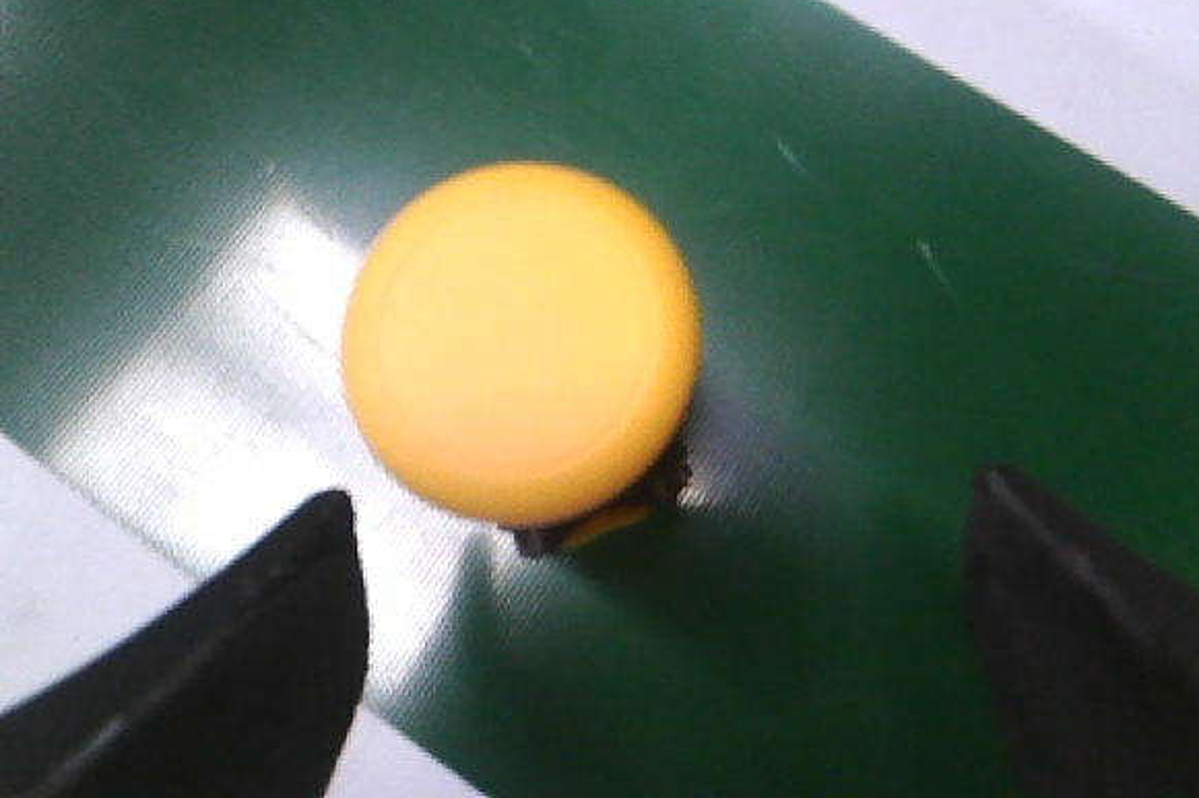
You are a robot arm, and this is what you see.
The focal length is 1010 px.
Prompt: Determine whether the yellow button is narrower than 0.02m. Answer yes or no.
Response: no

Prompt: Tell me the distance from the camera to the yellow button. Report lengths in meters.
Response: approximately 0.108m

